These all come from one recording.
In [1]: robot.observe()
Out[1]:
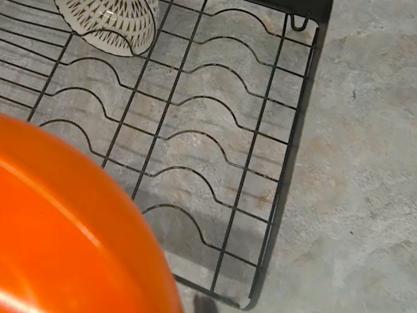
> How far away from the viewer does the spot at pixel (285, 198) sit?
39.8 centimetres
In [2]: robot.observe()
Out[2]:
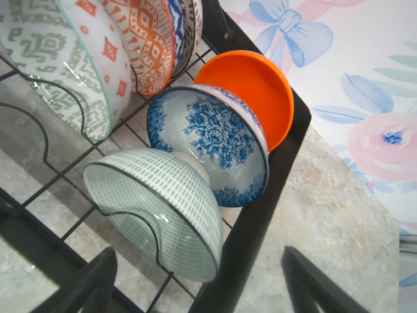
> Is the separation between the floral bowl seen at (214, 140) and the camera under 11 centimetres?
No
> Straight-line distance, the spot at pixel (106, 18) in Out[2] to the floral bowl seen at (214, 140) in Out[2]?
13.5 centimetres
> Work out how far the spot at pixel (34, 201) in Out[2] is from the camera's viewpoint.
15.0 centimetres
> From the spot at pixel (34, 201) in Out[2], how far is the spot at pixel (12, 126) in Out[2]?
6.9 centimetres
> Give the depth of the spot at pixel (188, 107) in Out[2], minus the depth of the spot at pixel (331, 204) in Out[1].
-21.7 centimetres
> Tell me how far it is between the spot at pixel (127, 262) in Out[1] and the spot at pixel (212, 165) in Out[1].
32.9 centimetres
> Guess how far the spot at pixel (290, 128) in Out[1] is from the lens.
41.6 centimetres
